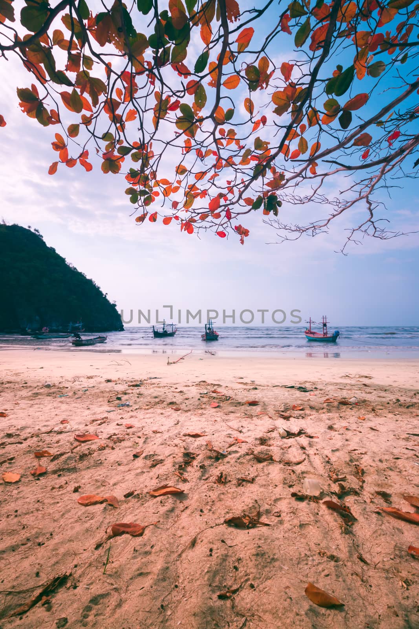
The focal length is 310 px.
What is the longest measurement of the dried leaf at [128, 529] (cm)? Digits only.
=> 17.3
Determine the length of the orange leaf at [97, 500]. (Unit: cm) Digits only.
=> 17.4
